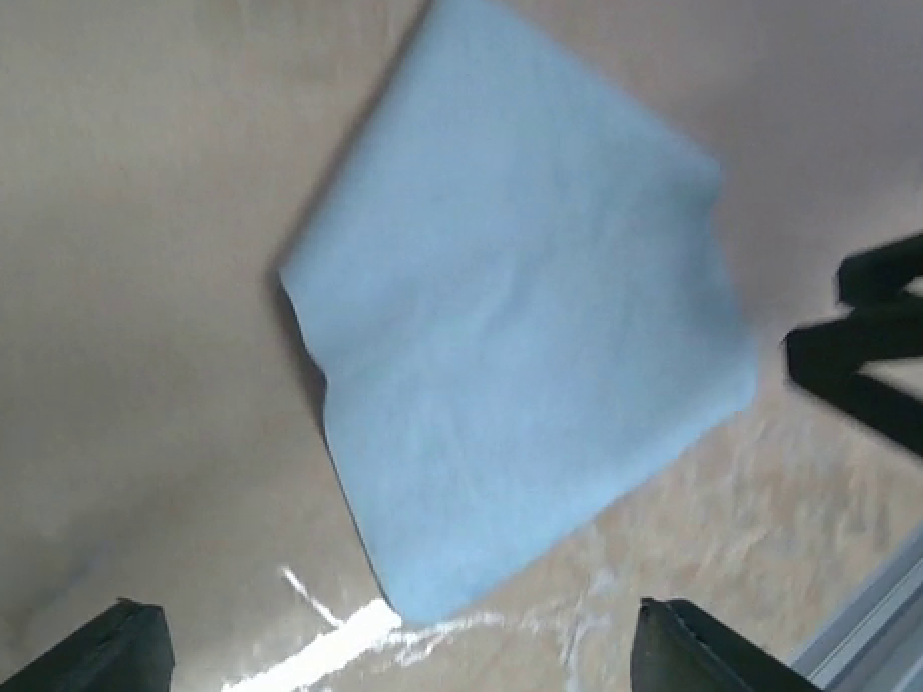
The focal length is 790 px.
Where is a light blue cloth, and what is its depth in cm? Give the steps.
Location: (506, 281)
Opposite edges: (368, 123), (628, 490)
Size in pixels = √((628 − 368)² + (490 − 123)²) = 450 px
Physical size ≈ 11.1 cm
Depth = focal length × physical size ÷ size in pixels = 790 × 11.1 ÷ 450 = 19.5 cm
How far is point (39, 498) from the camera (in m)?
0.13
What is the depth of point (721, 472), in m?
0.22
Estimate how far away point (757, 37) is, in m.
0.25
